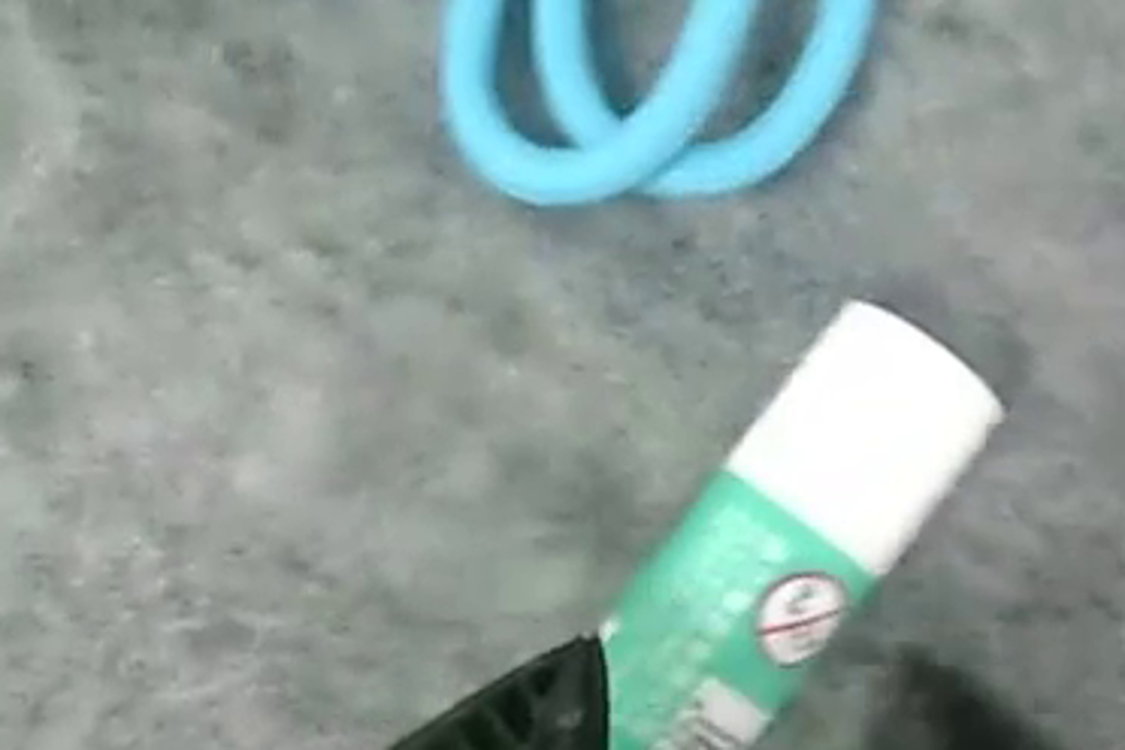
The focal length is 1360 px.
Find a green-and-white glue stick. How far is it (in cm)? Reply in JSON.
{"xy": [872, 427], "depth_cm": 13.1}
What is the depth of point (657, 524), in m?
0.147
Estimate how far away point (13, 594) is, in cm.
14.1
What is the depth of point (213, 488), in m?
0.144
